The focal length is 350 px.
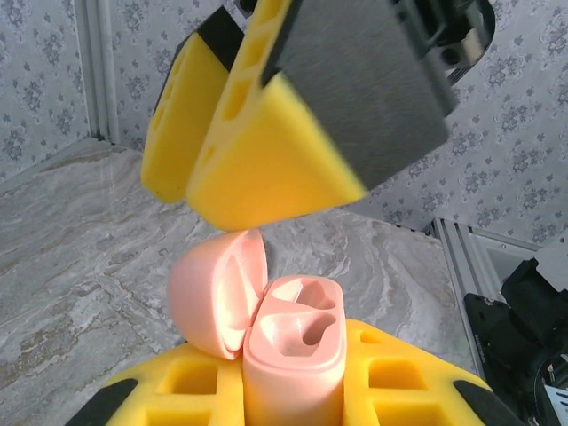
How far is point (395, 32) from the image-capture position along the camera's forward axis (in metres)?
0.079

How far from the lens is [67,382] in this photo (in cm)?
32.7

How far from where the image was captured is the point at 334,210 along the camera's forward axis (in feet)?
2.175

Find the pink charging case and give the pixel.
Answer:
(294, 355)

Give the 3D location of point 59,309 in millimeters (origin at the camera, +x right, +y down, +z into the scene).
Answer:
(-256, 107, 385)

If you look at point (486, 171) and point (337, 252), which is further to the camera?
point (486, 171)

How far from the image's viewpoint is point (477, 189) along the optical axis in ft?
2.219

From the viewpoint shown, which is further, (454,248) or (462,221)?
(462,221)

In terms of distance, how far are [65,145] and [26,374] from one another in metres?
0.482

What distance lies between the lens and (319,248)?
0.564 meters

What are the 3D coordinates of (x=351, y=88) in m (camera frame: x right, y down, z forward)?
(0.014, -0.027, 0.076)

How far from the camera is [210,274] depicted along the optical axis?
0.064 m

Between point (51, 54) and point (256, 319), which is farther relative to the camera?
point (51, 54)

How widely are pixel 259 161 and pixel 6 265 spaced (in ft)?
1.577

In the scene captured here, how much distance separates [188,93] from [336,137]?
7.6 centimetres

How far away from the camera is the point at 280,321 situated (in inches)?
3.00

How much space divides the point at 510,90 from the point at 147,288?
25.17 inches

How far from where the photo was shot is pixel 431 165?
0.668 metres
